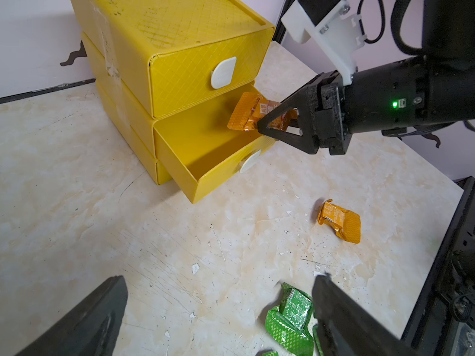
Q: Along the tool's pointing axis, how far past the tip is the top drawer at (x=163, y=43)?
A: About 16.3 centimeters, forward only.
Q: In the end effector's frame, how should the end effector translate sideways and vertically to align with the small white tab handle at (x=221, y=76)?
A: Go 0.8 centimeters right and 7.5 centimeters up.
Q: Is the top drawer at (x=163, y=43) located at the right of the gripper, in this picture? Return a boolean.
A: False
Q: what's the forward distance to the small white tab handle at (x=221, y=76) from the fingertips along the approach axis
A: I'd say 21.3 centimeters.
